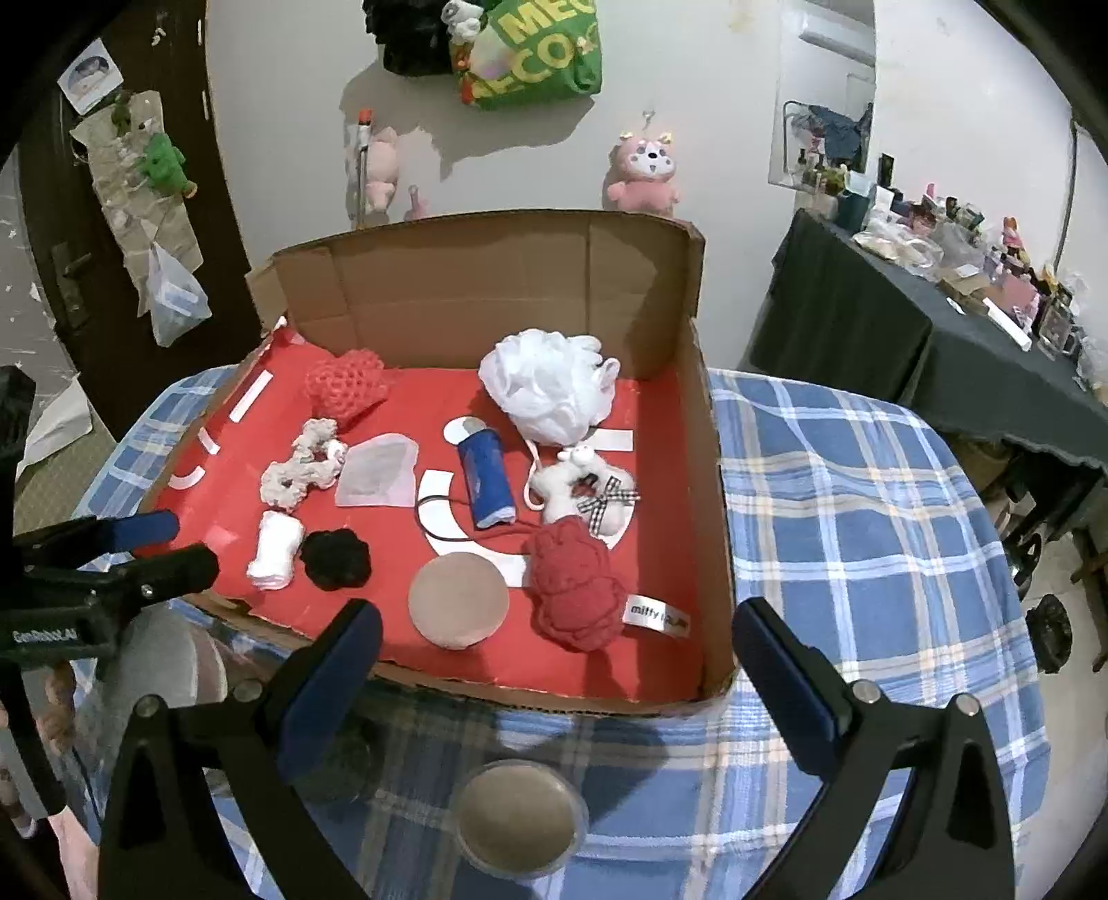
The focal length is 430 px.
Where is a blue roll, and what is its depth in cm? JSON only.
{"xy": [485, 478], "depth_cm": 25.3}
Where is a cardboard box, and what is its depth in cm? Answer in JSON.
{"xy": [714, 485], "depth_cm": 18.0}
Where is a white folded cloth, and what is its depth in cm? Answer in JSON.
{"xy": [278, 547], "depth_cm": 21.8}
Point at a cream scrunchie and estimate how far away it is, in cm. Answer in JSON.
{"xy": [302, 471], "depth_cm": 25.3}
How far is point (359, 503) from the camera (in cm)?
25.3
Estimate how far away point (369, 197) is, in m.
0.89
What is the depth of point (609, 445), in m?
0.29
